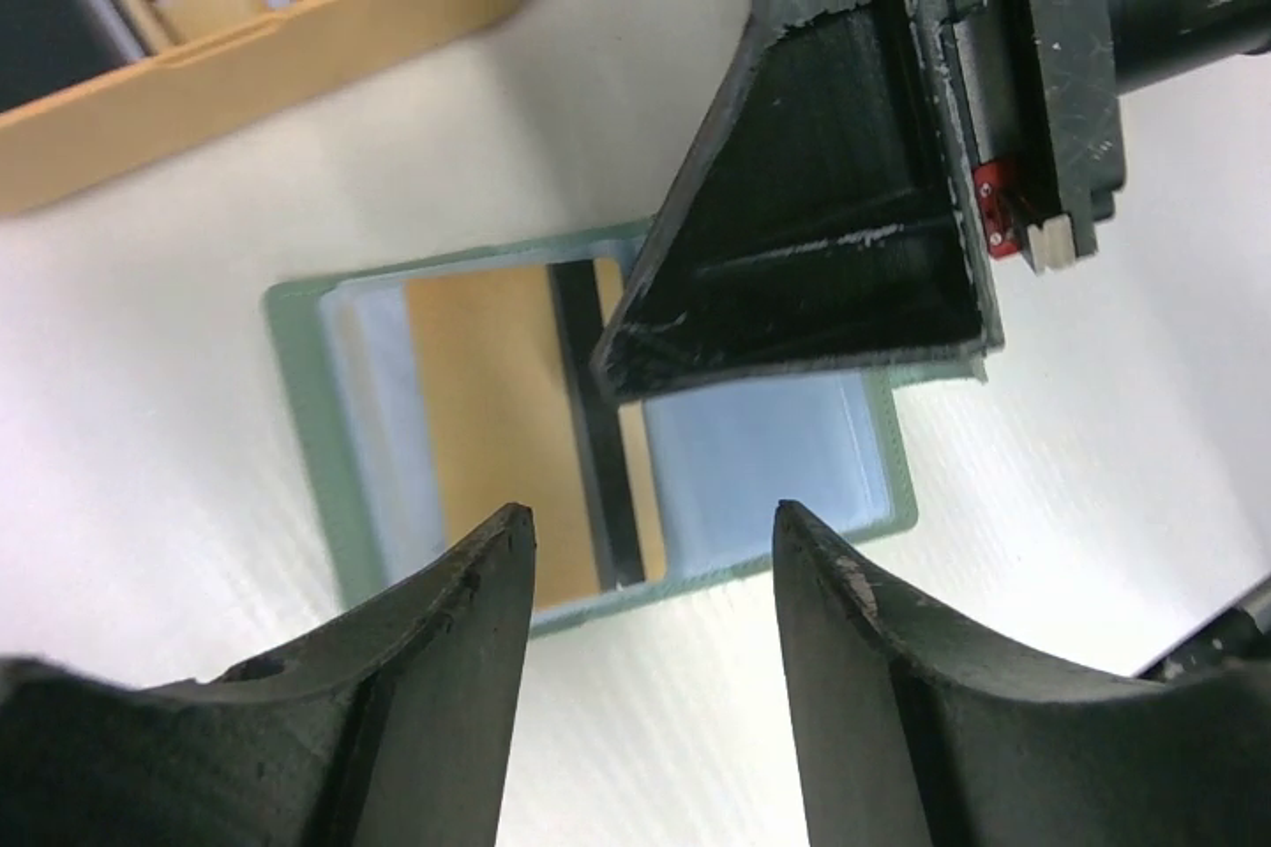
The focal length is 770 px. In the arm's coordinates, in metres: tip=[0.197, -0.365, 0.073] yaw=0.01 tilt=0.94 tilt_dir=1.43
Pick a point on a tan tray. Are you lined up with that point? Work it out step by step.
Tan tray: pixel (147, 110)
Spot straight below the gripper: (613, 505)
Offset right in the picture ~ -0.102 m
Offset up in the picture ~ 0.085 m
Picture right, in the arm's axes = (cos(yaw), sin(yaw)) = (cos(0.01), sin(0.01)) = (1.000, 0.010)
Picture up, in the arm's axes = (-sin(yaw), cos(yaw)) = (-0.010, 1.000)
Move = offset right * picture right + offset up * picture up = -0.102 * (1.000, 0.010) + 0.085 * (-0.010, 1.000) = (-0.103, 0.084) m
Target = tip + move = (0.197, -0.365) + (-0.103, 0.084) = (0.094, -0.281) m
Distance to move = sqrt((-0.103)**2 + 0.084**2) = 0.133 m
Lined up (within 0.02 m)? 0.133 >= 0.02, so no
